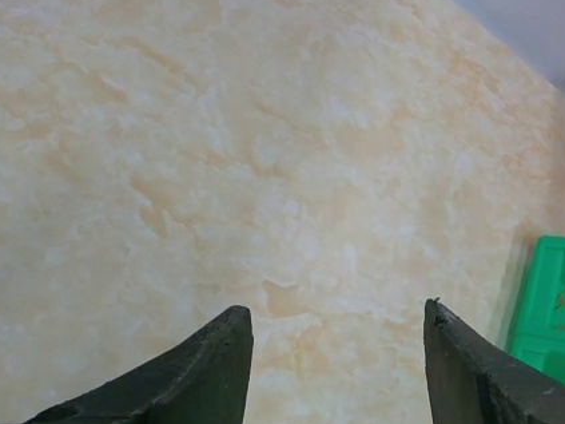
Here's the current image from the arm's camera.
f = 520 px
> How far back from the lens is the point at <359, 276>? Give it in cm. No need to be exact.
About 44cm.
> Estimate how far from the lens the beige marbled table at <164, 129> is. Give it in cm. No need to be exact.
42cm or so.
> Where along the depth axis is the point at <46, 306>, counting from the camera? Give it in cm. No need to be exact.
Maybe 34cm.
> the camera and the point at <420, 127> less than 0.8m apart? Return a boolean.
true
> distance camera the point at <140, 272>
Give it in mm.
The point at <140, 272> sits about 371mm away.
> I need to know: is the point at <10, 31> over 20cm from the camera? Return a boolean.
true
